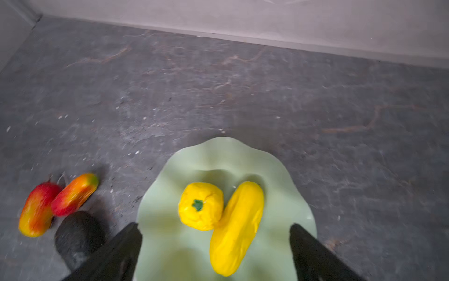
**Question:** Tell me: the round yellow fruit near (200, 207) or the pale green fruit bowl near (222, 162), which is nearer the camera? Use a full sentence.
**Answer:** Between the round yellow fruit near (200, 207) and the pale green fruit bowl near (222, 162), the one that comes first in depth is the round yellow fruit.

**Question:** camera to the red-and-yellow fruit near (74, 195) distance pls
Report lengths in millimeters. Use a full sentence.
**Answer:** In this image, the depth of the red-and-yellow fruit near (74, 195) is roughly 260 mm.

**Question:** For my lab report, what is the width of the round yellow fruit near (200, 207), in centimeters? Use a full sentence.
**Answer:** The real-world width of the round yellow fruit near (200, 207) is close to 5.8 cm.

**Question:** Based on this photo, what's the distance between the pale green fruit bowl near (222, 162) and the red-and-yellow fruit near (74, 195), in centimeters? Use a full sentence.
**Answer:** The real-world distance between the pale green fruit bowl near (222, 162) and the red-and-yellow fruit near (74, 195) is approximately 24.9 cm.

